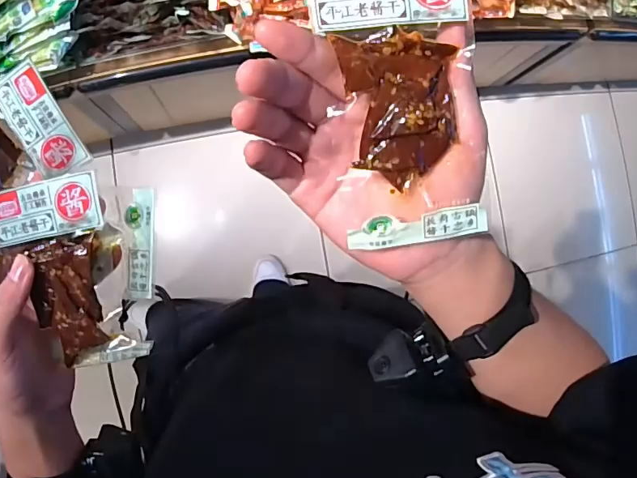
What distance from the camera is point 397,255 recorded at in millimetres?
264

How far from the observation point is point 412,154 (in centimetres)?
22.9

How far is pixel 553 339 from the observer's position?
0.307m

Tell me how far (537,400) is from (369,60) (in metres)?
0.254

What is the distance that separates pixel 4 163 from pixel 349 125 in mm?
201

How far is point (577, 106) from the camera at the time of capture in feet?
5.332

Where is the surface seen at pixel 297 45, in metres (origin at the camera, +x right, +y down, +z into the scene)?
(-0.009, -0.084, 0.206)

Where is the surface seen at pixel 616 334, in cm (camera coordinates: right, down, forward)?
(112.1, 36.8, 161.9)

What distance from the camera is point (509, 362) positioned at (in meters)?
0.307

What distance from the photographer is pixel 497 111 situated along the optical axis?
5.197ft

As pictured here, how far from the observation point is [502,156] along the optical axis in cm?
163.0

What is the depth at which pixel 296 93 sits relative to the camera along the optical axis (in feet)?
0.722

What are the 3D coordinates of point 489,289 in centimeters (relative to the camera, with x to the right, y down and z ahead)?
(10.1, 3.0, 28.2)

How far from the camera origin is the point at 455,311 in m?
0.290
